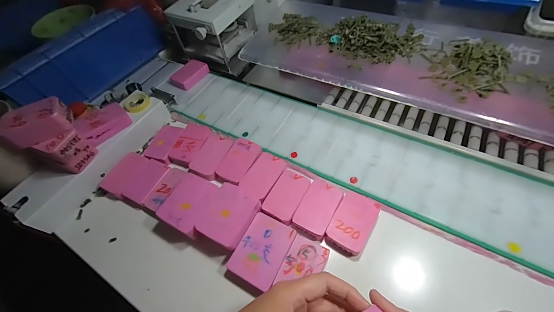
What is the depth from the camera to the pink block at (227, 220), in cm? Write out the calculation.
Edge pixels: (243, 190), (212, 240)
True size parallel to the image plane ≈ 7.5 cm
Size in the image = sqrt((243 - 212)^2 + (240 - 190)^2) = 59 px
Focal length ≈ 250 px
Depth = focal length * true size / size in the image = 250 * 7.5 / 59 = 31.8 cm
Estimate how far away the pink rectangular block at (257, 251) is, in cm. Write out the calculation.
Edge pixels: (280, 222), (245, 280)
True size parallel to the image plane ≈ 8.4 cm
Size in the image = sqrt((280 - 245)^2 + (280 - 222)^2) = 68 px
Depth = focal length * true size / size in the image = 250 * 8.4 / 68 = 30.9 cm
